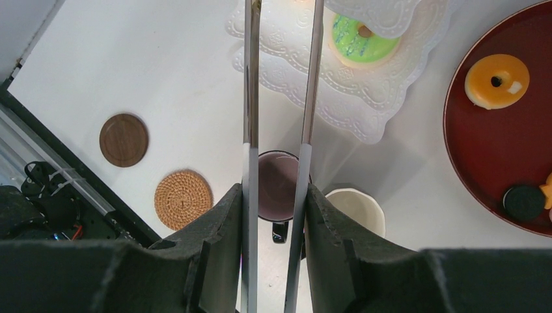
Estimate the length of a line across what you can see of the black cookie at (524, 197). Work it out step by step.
Physical size: about 5.0 cm
Edges: (524, 184), (524, 222)
Apparent size = 222 - 184 = 38 px
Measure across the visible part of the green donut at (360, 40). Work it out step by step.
Physical size: about 5.6 cm
Edges: (332, 32), (388, 54)
Apparent size = sqrt((388 - 332)^2 + (54 - 32)^2) = 60 px
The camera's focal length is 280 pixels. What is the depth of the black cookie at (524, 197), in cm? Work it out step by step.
Distance from the camera = focal length * physical size / apparent size = 280 * 5.0 / 38 = 36.8 cm
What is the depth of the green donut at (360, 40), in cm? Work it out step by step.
Distance from the camera = focal length * physical size / apparent size = 280 * 5.6 / 60 = 26.1 cm
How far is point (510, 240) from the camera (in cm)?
38.4
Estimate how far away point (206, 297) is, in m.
0.06
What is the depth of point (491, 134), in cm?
38.1
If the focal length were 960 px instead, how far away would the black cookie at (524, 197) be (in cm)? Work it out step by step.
Distance from the camera = focal length * physical size / apparent size = 960 * 5.0 / 38 = 126.3 cm
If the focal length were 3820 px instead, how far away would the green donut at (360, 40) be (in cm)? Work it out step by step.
Distance from the camera = focal length * physical size / apparent size = 3820 * 5.6 / 60 = 356.5 cm
